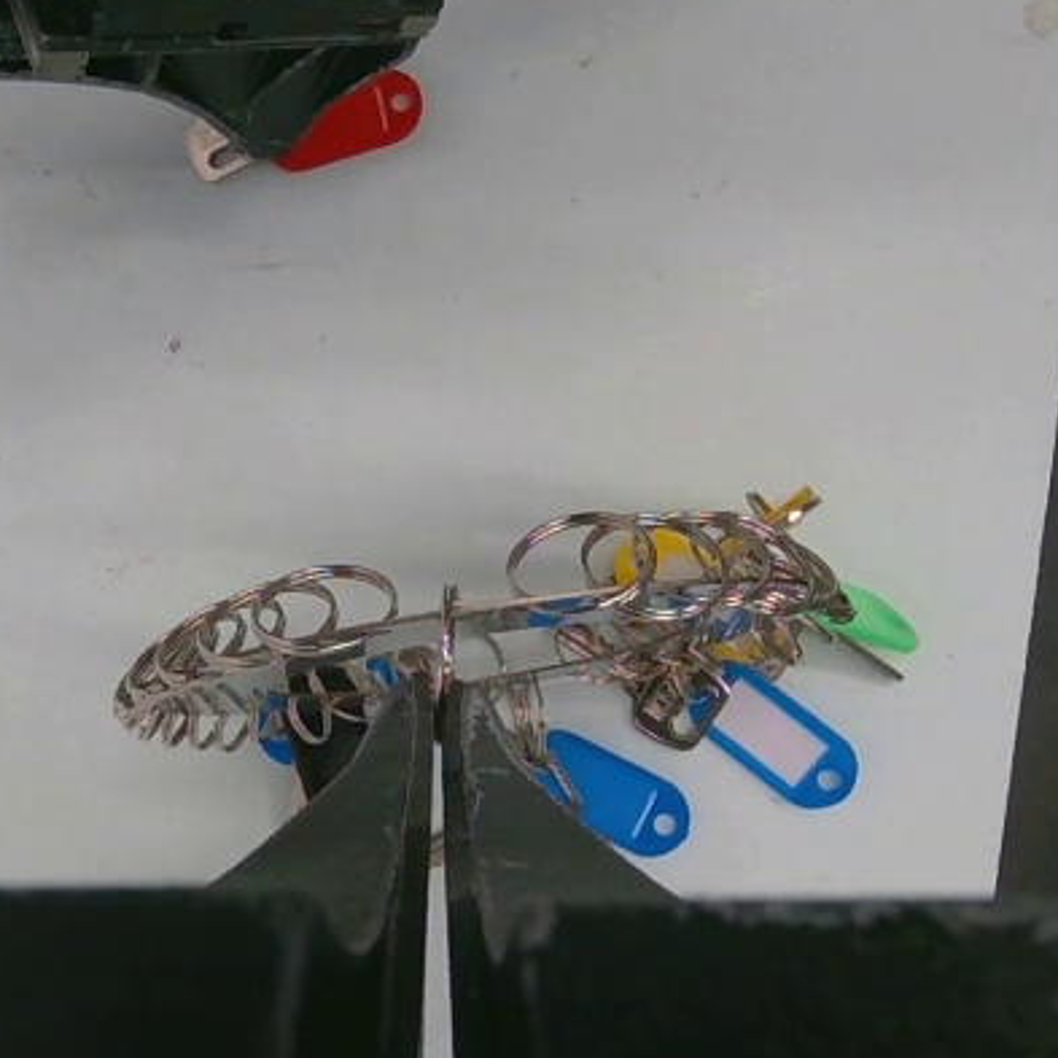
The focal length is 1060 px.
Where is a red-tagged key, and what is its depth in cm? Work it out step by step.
Location: (378, 111)
Endpoints: (279, 163), (421, 92)
Size in the image = √((421 − 279)² + (163 − 92)²) = 159 px
Real size ≈ 4.6 cm
Depth = focal length × real size ÷ size in the image = 1060 × 4.6 ÷ 159 = 30.7 cm
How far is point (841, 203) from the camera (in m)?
0.28
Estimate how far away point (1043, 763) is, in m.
0.27
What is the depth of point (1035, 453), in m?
0.27
